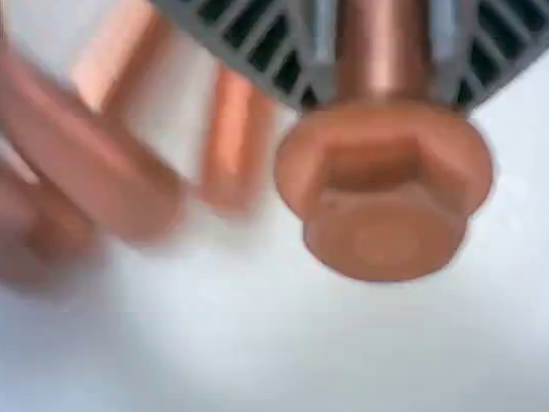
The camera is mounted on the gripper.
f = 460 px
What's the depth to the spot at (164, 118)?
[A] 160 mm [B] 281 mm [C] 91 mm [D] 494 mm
A

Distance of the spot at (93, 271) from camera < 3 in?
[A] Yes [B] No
B

